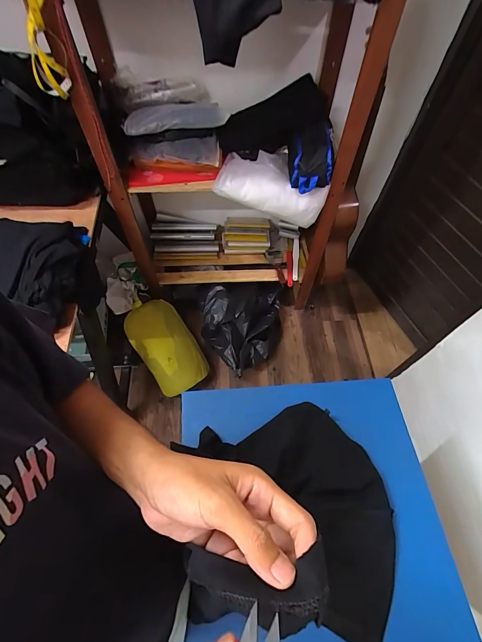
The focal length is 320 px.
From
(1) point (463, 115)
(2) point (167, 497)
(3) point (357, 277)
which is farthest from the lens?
(3) point (357, 277)

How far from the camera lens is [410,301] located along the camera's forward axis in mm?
1746

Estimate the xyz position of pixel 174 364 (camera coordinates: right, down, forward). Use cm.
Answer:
(-28.2, 18.3, 136.0)

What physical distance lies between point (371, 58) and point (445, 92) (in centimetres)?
57.0

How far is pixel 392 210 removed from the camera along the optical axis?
1594mm

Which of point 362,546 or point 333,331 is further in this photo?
point 333,331

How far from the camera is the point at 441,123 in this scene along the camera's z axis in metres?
1.233

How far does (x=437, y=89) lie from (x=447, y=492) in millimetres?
1443

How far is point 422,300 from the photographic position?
168.7 centimetres

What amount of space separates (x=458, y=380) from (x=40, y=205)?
146.7cm

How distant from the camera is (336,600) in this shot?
54.0cm

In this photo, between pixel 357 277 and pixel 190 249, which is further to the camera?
pixel 357 277

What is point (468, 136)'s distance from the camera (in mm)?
1271

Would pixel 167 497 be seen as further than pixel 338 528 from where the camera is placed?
No

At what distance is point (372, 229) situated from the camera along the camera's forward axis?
5.729 ft

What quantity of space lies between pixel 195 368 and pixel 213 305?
297 millimetres

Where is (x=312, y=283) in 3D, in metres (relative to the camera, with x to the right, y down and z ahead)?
(0.352, -0.185, 1.569)

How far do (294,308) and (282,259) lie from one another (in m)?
0.284

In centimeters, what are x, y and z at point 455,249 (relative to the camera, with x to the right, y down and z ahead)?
(98.1, -32.5, 146.0)

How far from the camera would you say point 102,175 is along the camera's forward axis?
3.304ft

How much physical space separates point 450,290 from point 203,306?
1201mm

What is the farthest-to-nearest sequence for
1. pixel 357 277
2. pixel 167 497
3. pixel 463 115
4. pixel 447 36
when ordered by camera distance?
pixel 357 277, pixel 463 115, pixel 447 36, pixel 167 497

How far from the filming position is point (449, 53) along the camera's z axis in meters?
1.104
